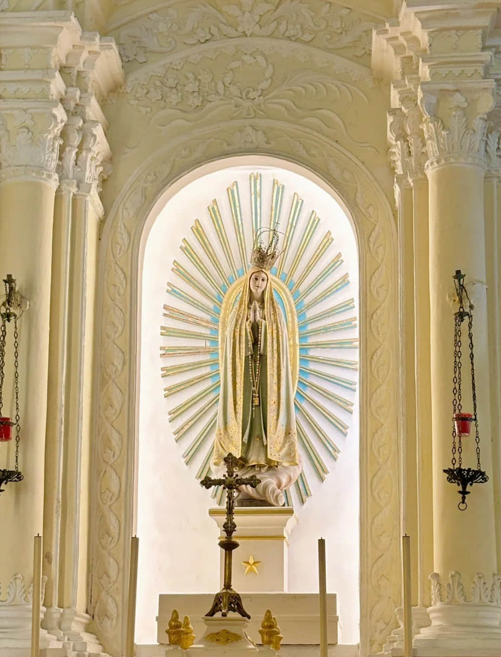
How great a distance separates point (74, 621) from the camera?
908 centimetres

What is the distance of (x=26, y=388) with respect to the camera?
9.06 metres

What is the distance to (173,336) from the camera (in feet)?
37.2

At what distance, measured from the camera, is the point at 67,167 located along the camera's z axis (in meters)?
9.68

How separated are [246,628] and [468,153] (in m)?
3.44

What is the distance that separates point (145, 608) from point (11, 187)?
10.4ft

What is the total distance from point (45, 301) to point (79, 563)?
177 centimetres

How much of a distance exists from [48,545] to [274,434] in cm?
186

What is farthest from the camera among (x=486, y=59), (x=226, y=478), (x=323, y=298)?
(x=323, y=298)

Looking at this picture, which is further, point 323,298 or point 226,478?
point 323,298

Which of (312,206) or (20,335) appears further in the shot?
(312,206)

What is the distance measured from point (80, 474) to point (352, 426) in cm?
263

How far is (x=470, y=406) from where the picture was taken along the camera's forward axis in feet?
28.7

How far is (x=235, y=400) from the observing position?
1014 cm

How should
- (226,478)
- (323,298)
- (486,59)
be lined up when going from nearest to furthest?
1. (226,478)
2. (486,59)
3. (323,298)

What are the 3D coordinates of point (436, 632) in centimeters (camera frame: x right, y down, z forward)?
(112, 182, 837)

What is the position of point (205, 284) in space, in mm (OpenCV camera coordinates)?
(-376, -369, 11624)

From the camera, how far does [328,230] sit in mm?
11703

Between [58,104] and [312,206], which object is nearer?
[58,104]

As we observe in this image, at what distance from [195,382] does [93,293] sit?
66.4 inches

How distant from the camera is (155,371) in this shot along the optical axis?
10.9m

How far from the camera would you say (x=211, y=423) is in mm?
11196

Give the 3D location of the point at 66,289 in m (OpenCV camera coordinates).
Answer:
(-1.26, -0.27, 9.57)
